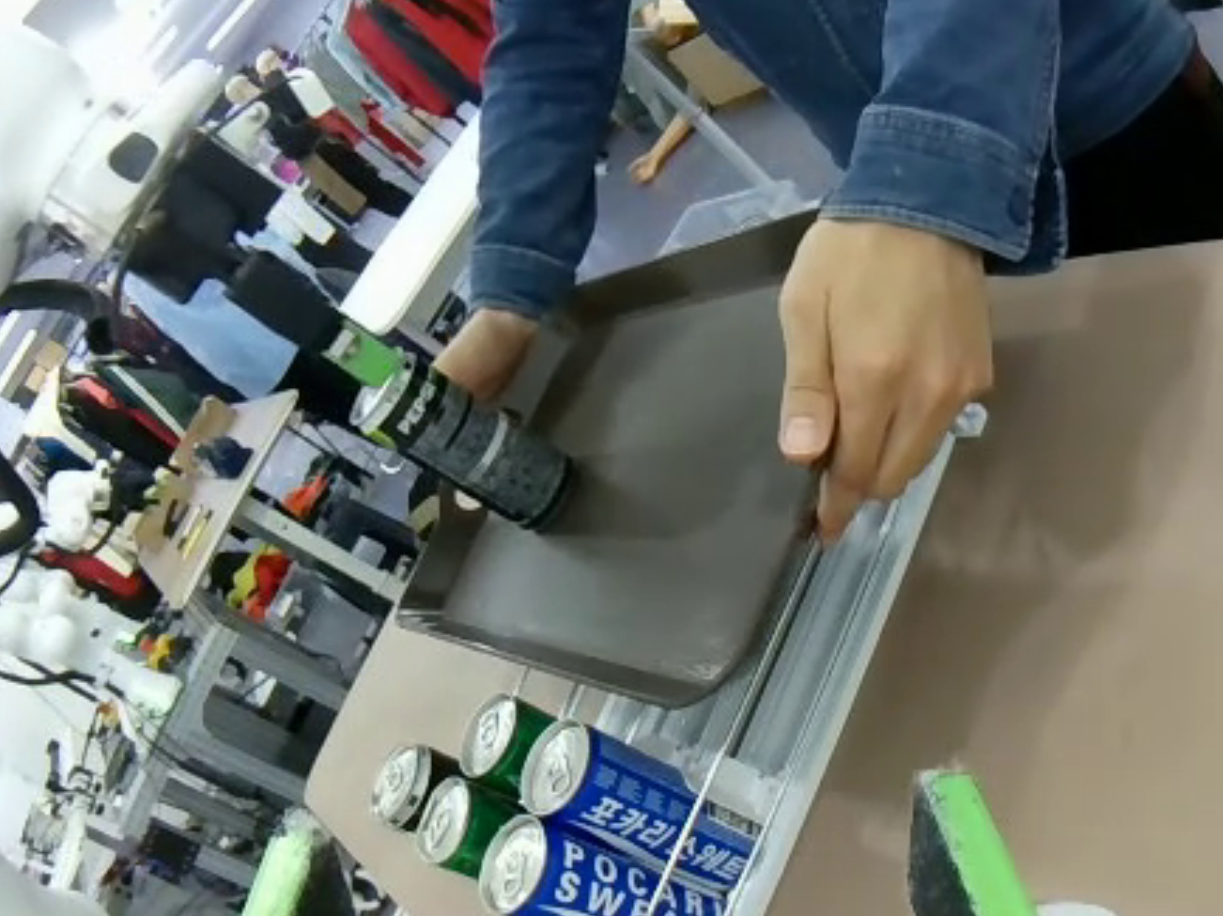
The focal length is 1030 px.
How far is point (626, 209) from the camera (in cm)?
377.3
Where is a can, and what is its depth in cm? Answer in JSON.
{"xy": [559, 880], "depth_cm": 46.6}
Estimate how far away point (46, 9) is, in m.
3.317
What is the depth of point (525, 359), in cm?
76.1
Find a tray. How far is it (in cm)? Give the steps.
Pixel: (646, 593)
Edge pixels: (544, 669), (811, 218)
Apparent size = √((811 - 544)² + (669 - 218)²) = 524 px
Actual size ≈ 30.5 cm
Distance = focal length · actual size / apparent size = 1030 · 30.5 / 524 = 60.0 cm
